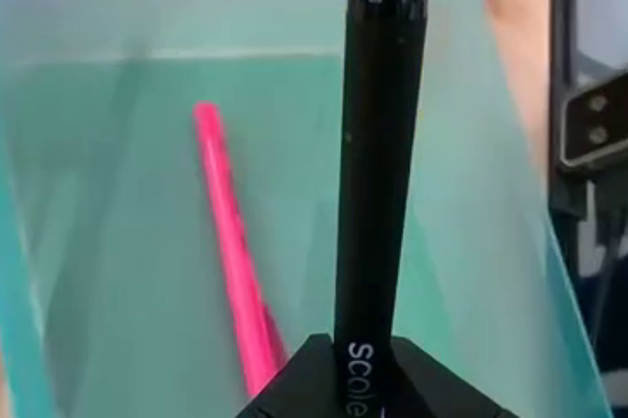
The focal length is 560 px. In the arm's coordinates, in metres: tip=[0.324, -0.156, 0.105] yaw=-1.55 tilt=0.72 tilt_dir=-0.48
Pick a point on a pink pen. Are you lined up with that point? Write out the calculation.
Pink pen: pixel (262, 349)
Spot straight below the gripper: (223, 391)
Offset right in the image ≈ 0.012 m
Offset up in the image ≈ 0.016 m
Image right, in the arm's axes = (cos(yaw), sin(yaw)) = (cos(-1.55), sin(-1.55)) = (0.021, -1.000)
Image up, in the arm's axes = (-sin(yaw), cos(yaw)) = (1.000, 0.021)
Move = offset right × image right + offset up × image up = 0.012 × (0.021, -1.000) + 0.016 × (1.000, 0.021) = (0.016, -0.012) m
New position = tip + move = (0.324, -0.156) + (0.016, -0.012) = (0.340, -0.168) m
Length of the move = √(0.016² + (-0.012)²) = 0.02000 m
Lined up (within 0.02 m)? 0.02000 ≥ 0.02, so no
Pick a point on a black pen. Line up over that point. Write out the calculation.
Black pen: pixel (388, 0)
Spot straight below the gripper: (223, 391)
Offset right in the image ≈ -0.020 m, ignoring height (the point only appears right of the landing spot because of the viewpoint)
Offset up in the image ≈ 0.042 m
Image right, in the arm's axes = (cos(yaw), sin(yaw)) = (cos(-1.55), sin(-1.55)) = (0.021, -1.000)
Image up, in the arm's axes = (-sin(yaw), cos(yaw)) = (1.000, 0.021)
Move = offset right × image right + offset up × image up = -0.020 × (0.021, -1.000) + 0.042 × (1.000, 0.021) = (0.042, 0.021) m
New position = tip + move = (0.324, -0.156) + (0.042, 0.021) = (0.366, -0.135) m
Length of the move = √(0.042² + 0.021²) = 0.047 m
Lined up already (within 0.02 m)? 0.047 ≥ 0.02, so no
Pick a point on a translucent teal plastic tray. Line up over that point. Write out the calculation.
Translucent teal plastic tray: pixel (96, 38)
Spot straight below the gripper: (223, 391)
Offset right in the image ≈ -0.060 m
Offset up in the image ≈ 0.137 m
Image right, in the arm's axes = (cos(yaw), sin(yaw)) = (cos(-1.55), sin(-1.55)) = (0.021, -1.000)
Image up, in the arm's axes = (-sin(yaw), cos(yaw)) = (1.000, 0.021)
Move = offset right × image right + offset up × image up = -0.060 × (0.021, -1.000) + 0.137 × (1.000, 0.021) = (0.136, 0.063) m
New position = tip + move = (0.324, -0.156) + (0.136, 0.063) = (0.460, -0.093) m
Length of the move = √(0.136² + 0.063²) = 0.150 m
Lined up already (within 0.02 m)? 0.150 ≥ 0.02, so no
